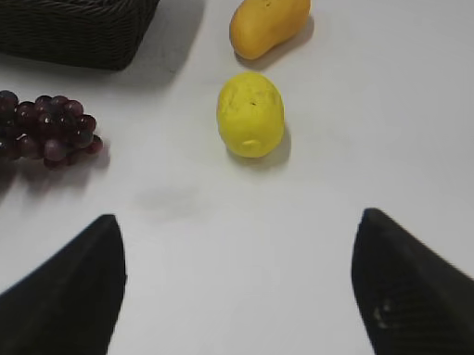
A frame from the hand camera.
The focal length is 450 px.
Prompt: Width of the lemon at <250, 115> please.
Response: Approximately 5.6 centimeters.

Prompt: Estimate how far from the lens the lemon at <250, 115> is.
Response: Approximately 36.9 centimeters.

